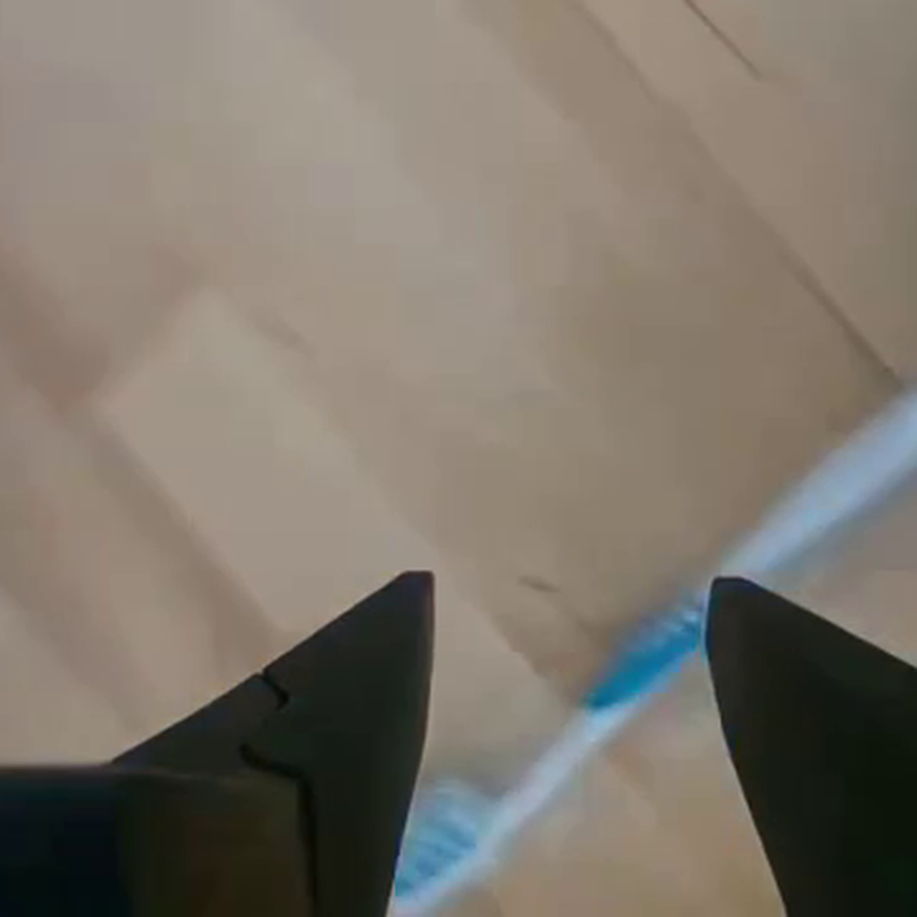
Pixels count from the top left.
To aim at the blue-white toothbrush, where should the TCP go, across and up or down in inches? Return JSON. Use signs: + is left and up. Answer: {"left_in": 0.8, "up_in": -3.3}
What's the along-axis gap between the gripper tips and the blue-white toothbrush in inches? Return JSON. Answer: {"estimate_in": 1.8}
